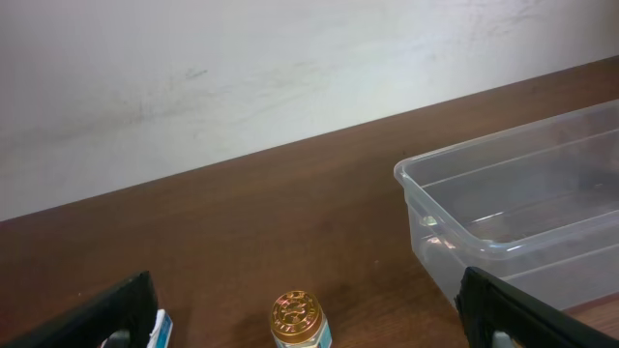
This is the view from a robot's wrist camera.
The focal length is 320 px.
- The small gold-capped jar at (x=300, y=327) relative to the end effector axis, up/down, as seen from the wrist camera?
Options: down 0.118 meters | up 0.118 meters
- down 0.118 meters
- Is the container at (x=513, y=192) positioned to the left or right of the gripper in this frame?
Options: left | right
- right
- What depth would a depth sensor at the camera report for the container at (x=513, y=192)?
Options: 0.338 meters | 0.152 meters | 0.227 meters
- 0.338 meters
